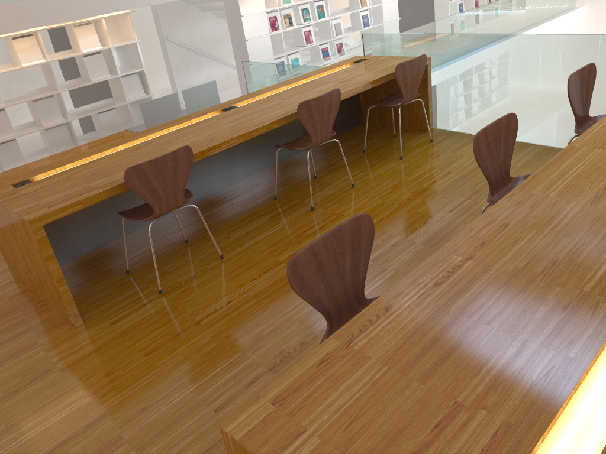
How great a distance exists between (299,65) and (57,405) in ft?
13.9

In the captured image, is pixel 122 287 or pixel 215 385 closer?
pixel 215 385

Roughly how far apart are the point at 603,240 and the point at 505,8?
407 inches

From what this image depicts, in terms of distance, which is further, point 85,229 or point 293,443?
point 85,229

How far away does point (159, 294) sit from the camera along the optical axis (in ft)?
9.02

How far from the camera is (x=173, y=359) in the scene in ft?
7.42

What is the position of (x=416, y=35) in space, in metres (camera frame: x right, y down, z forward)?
(0.91, -1.55, 4.22)

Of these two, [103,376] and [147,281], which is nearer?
[103,376]

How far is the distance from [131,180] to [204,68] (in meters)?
7.70

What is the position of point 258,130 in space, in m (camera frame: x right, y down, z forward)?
(-0.26, -0.57, 3.10)

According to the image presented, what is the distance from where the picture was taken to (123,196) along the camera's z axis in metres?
3.37

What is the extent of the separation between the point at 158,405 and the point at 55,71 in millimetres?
9329

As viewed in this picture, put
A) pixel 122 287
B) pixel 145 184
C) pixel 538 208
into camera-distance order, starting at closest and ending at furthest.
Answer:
pixel 538 208, pixel 145 184, pixel 122 287

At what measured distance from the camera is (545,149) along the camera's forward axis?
3.71 metres

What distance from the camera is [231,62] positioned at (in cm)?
1003

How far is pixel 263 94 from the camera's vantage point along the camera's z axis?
384 centimetres

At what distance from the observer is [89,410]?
2063 millimetres

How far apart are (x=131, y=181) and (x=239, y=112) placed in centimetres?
117

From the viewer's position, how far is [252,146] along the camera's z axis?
403 cm

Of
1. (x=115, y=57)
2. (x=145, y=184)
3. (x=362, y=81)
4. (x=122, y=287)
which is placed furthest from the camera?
(x=115, y=57)

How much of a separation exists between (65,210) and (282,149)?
2.14 m

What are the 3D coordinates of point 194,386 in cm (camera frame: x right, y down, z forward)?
(-43, 64, 209)

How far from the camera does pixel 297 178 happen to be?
12.8 ft
